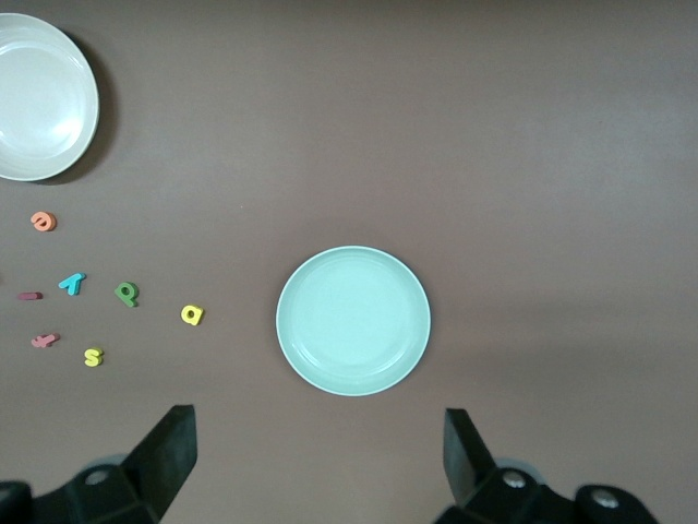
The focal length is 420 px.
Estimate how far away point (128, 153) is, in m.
0.55
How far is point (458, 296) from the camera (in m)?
0.56
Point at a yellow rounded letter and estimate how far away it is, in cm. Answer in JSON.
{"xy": [192, 316], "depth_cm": 57.3}
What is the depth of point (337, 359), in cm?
57.0
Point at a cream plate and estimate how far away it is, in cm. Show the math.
Pixel: (43, 98)
Edges: (50, 24), (50, 177)
Apparent size = 177 - 24 = 153 px
Actual size: about 18.3 cm
Distance from the camera = focal length * actual size / apparent size = 420 * 18.3 / 153 = 50.2 cm
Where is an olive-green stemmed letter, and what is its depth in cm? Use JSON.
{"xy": [127, 294], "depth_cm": 57.3}
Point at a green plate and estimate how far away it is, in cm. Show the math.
Pixel: (353, 321)
Edges: (276, 313), (430, 328)
Apparent size = sqrt((430 - 276)^2 + (328 - 313)^2) = 155 px
Actual size: about 20.0 cm
Distance from the camera = focal length * actual size / apparent size = 420 * 20.0 / 155 = 54.2 cm
